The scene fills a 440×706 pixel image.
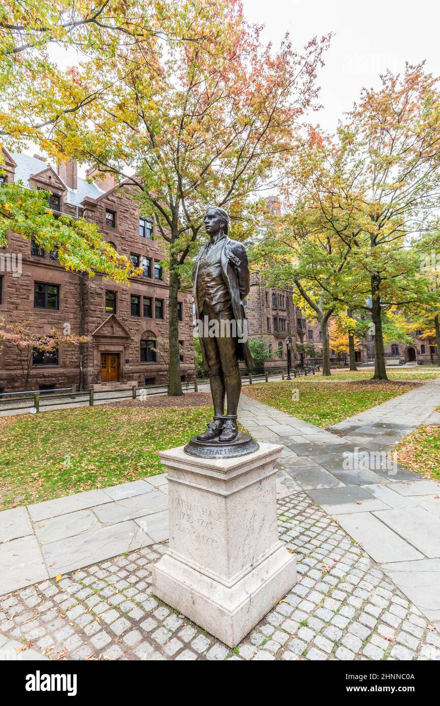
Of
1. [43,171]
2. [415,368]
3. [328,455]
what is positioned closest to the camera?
[328,455]

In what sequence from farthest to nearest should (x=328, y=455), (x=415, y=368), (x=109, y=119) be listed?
(x=415, y=368) → (x=109, y=119) → (x=328, y=455)

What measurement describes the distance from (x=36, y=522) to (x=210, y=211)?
14.5 feet

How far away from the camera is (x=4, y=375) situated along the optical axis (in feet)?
54.5

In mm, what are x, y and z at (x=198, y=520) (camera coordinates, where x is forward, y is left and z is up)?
(2553, 182, -1409)

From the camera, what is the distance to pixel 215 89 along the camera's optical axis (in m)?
12.3

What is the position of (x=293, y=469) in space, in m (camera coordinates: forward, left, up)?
(5.55, -1.34, -2.13)

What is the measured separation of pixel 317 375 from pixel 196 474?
27.8m

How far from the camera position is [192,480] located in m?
2.57

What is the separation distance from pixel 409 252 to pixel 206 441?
49.8 feet

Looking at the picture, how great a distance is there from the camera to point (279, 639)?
2.21m

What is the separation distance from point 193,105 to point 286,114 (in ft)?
12.6

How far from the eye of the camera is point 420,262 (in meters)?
14.8

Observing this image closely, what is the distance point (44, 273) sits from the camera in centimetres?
1866

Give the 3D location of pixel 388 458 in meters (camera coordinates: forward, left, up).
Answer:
(5.88, -3.27, -2.05)

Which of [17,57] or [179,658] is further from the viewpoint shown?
[17,57]

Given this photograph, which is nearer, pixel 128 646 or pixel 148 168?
pixel 128 646

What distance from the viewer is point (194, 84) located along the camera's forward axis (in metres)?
11.9

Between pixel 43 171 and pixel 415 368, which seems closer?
pixel 43 171

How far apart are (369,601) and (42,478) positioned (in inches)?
210

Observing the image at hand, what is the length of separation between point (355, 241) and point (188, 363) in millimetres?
15906

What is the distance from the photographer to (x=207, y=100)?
12508 millimetres

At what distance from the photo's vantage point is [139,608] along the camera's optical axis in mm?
2568
